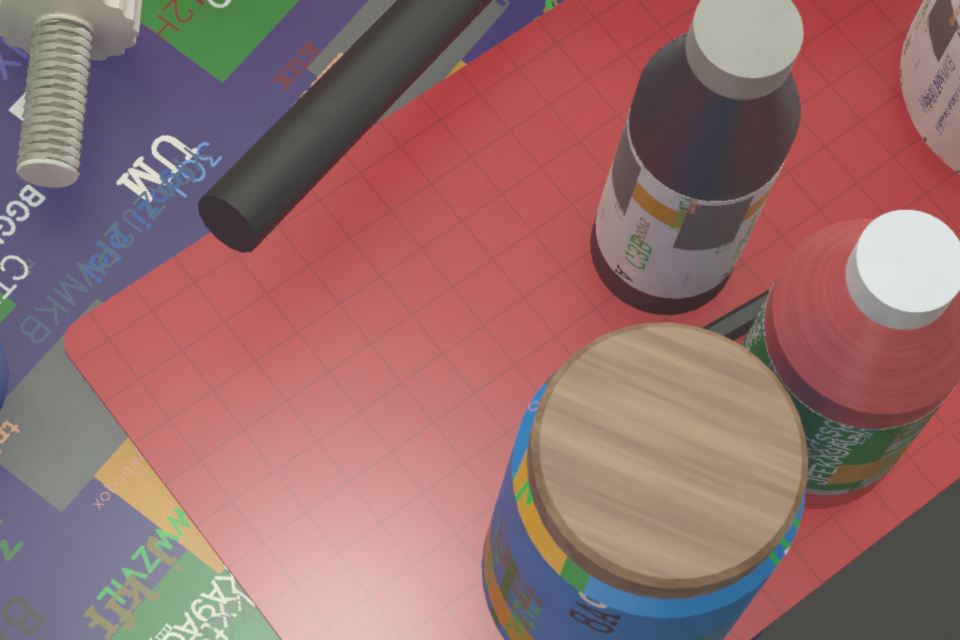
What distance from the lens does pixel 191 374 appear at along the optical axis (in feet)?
2.51

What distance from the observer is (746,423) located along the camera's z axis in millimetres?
643

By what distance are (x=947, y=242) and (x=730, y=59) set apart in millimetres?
77

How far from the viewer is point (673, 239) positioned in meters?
0.73

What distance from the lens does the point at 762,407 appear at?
0.65 metres

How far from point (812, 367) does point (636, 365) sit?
62 millimetres

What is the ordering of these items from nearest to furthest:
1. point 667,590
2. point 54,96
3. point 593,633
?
point 667,590 < point 593,633 < point 54,96

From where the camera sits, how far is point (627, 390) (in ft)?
2.11

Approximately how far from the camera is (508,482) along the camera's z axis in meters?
0.66

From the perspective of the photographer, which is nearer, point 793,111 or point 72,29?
point 793,111

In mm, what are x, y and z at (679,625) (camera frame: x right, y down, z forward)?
(53, 82, 651)

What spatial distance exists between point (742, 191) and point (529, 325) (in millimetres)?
108

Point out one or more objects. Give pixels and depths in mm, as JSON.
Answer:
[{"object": "jar", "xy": [645, 492], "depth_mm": 633}]

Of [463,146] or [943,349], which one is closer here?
[943,349]

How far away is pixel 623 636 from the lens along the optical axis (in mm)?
664

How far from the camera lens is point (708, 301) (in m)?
0.79

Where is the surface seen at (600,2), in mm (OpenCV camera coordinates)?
(41, -108, 827)

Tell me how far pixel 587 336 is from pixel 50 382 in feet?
0.56
